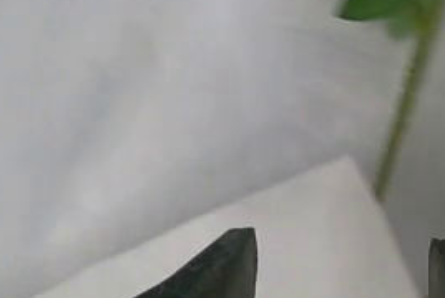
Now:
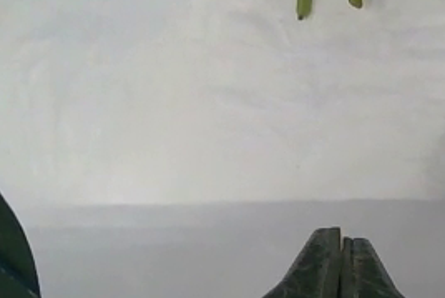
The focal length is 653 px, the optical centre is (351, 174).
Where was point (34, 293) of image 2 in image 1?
out of view
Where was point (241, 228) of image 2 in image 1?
out of view
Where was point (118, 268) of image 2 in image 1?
out of view
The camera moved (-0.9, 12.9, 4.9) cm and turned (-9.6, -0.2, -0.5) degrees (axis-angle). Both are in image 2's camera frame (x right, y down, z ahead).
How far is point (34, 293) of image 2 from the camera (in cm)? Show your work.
Same point in image 1: out of view, so can't triangulate
Estimated depth ≈ 30.5 cm
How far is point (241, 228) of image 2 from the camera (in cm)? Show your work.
Same point in image 1: out of view, so can't triangulate
Estimated depth ≈ 27.0 cm
